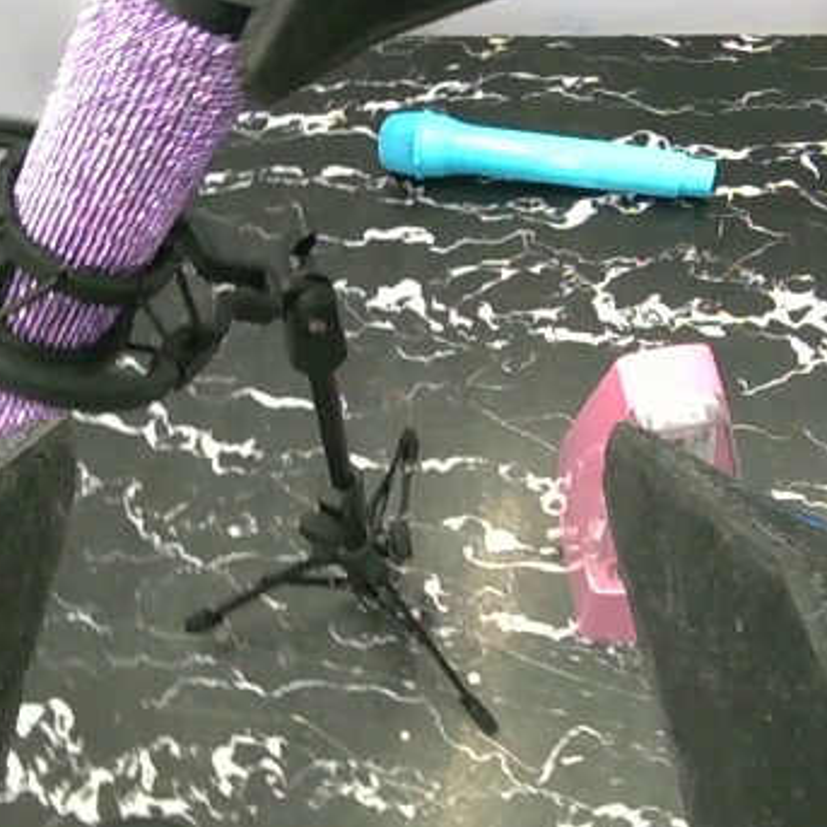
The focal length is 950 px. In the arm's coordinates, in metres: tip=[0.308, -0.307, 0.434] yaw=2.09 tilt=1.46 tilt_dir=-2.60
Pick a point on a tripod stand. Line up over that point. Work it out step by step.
Tripod stand: at (353, 538)
Going straight down, the gripper lands at: (507, 796)
Error right in the image ≈ -0.062 m
Error up in the image ≈ 0.107 m
Image right, in the arm's axes = (cos(yaw), sin(yaw)) = (cos(2.09), sin(2.09)) = (-0.496, 0.868)
Image up, in the arm's axes = (-sin(yaw), cos(yaw)) = (-0.868, -0.496)
Move = error right × image right + error up × image up = -0.062 × (-0.496, 0.868) + 0.107 × (-0.868, -0.496) = (-0.062, -0.107) m
New position = tip + move = (0.308, -0.307) + (-0.062, -0.107) = (0.246, -0.414) m
Length of the move = √((-0.062)² + (-0.107)²) = 0.124 m
Lined up before the move (within 0.02 m)? 0.124 ≥ 0.02, so no
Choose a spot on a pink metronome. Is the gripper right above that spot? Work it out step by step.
Pink metronome: at (664, 389)
Going straight down, the gripper lands at: (507, 796)
Error right in the image ≈ 0.085 m
Error up in the image ≈ 0.122 m
Image right, in the arm's axes = (cos(yaw), sin(yaw)) = (cos(2.09), sin(2.09)) = (-0.496, 0.868)
Image up, in the arm's axes = (-sin(yaw), cos(yaw)) = (-0.868, -0.496)
Move = error right × image right + error up × image up = 0.085 × (-0.496, 0.868) + 0.122 × (-0.868, -0.496) = (-0.148, 0.013) m
New position = tip + move = (0.308, -0.307) + (-0.148, 0.013) = (0.160, -0.294) m
Length of the move = √((-0.148)² + 0.013²) = 0.149 m
Lined up (within 0.02 m)? 0.149 ≥ 0.02, so no
